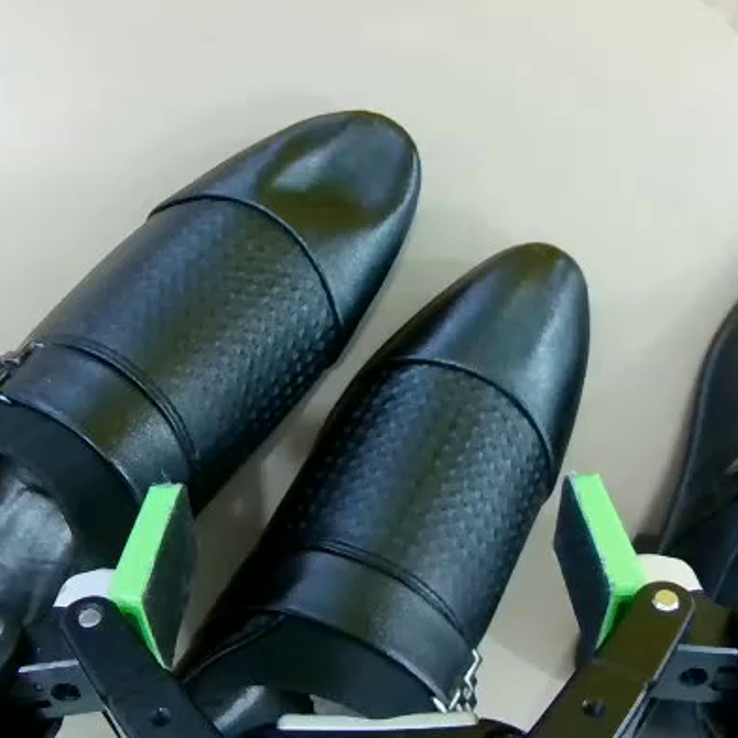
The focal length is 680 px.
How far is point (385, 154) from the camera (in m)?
0.246
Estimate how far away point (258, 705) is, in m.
0.161
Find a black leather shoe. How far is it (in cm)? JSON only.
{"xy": [363, 598], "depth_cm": 16.8}
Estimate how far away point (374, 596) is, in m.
0.169
